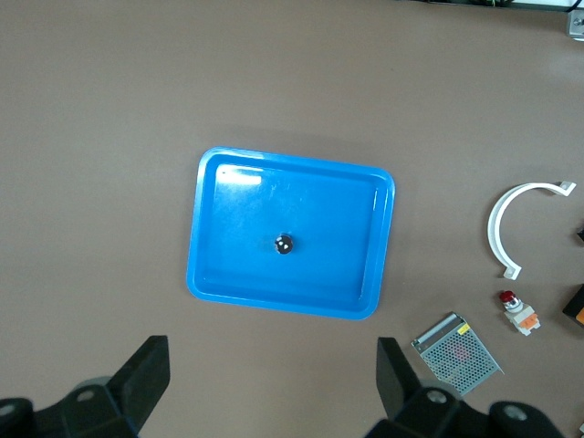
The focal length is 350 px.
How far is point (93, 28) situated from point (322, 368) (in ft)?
2.360

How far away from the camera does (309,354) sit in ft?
2.119

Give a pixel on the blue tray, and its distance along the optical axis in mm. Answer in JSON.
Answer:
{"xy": [211, 284], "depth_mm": 629}

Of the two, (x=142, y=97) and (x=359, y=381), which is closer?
(x=142, y=97)

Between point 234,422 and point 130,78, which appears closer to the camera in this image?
point 130,78

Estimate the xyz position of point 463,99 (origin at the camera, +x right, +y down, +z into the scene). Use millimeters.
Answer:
(296, -218, 618)

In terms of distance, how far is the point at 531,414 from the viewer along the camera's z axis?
9.4 cm

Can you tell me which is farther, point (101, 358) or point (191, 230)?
point (101, 358)

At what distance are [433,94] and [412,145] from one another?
9.6cm

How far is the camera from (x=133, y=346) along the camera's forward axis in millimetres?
639

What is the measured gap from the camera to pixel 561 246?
640 mm

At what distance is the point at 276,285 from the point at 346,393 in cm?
24.3

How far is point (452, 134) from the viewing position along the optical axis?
62.2 cm

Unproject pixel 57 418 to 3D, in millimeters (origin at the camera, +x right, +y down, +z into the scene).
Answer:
(-67, 55, 100)

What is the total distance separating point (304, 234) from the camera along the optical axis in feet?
2.066

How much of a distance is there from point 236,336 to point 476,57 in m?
0.653

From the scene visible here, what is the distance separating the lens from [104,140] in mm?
612

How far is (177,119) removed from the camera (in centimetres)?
61.2
